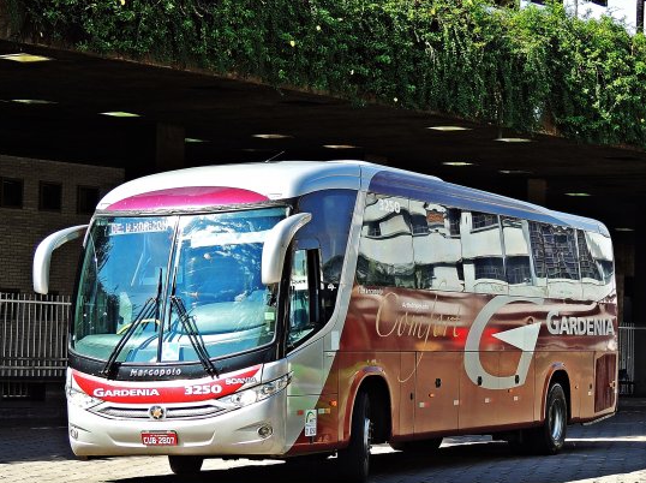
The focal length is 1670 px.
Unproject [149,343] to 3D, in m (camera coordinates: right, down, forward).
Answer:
(-1.76, 1.03, 16.98)

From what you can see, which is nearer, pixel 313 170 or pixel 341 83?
pixel 313 170

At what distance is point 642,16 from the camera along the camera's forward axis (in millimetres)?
50114

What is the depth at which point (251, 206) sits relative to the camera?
17.3m

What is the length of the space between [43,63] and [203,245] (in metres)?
8.11

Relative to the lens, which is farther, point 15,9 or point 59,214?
point 59,214

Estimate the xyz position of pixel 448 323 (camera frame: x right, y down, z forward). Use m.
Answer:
(1.56, 1.02, 20.81)

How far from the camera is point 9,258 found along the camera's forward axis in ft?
129

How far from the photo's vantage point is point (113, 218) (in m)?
17.8

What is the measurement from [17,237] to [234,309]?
2389 cm

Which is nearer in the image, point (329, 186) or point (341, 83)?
point (329, 186)

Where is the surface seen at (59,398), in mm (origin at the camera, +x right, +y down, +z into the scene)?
(-4987, 2965, 31682)

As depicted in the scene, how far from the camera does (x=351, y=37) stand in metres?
26.7

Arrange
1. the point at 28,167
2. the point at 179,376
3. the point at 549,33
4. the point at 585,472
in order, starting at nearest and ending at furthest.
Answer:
the point at 179,376 < the point at 585,472 < the point at 549,33 < the point at 28,167

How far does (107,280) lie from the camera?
17488 mm

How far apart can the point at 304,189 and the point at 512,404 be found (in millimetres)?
6708

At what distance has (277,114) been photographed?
2993cm

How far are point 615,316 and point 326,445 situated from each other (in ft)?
37.9

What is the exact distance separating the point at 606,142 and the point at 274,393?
59.6ft

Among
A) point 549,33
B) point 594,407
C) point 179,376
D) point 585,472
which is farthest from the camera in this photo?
point 549,33

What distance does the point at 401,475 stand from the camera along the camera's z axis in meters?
19.7

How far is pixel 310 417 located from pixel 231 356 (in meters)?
1.14

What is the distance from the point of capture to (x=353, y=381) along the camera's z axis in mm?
17949
